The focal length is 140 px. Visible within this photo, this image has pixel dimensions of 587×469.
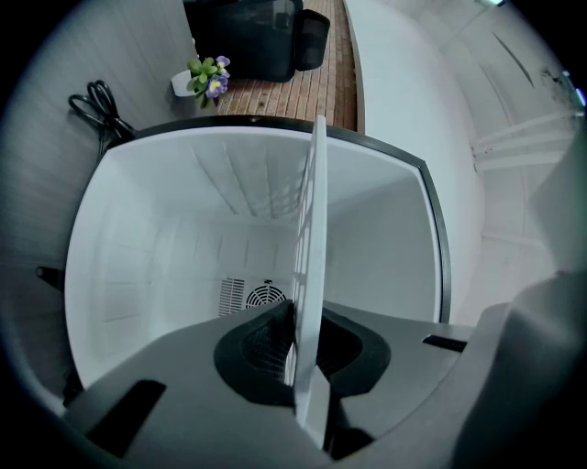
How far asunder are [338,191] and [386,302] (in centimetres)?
14.2

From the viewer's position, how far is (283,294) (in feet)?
0.825

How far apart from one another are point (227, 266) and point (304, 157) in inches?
9.71

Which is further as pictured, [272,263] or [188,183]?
[272,263]

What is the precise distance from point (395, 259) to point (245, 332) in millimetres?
149

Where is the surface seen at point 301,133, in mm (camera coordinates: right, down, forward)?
(6, -86, 104)

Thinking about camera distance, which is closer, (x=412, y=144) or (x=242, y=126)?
(x=242, y=126)

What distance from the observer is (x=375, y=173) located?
0.129 m

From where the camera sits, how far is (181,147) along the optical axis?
0.104 metres

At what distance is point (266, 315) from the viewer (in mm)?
81

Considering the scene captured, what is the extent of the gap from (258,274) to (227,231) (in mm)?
112

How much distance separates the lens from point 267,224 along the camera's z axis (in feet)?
0.951

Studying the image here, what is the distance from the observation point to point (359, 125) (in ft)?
1.965

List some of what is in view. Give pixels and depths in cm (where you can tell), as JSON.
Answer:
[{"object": "white side walls", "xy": [148, 257]}, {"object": "thin white grid", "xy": [312, 228]}, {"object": "fan vent", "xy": [265, 296], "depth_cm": 24.7}]

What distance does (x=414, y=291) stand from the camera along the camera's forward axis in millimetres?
97

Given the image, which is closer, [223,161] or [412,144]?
[223,161]

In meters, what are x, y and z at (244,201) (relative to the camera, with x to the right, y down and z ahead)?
(-0.081, -0.050, 0.214)

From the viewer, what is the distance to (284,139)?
4.14 inches
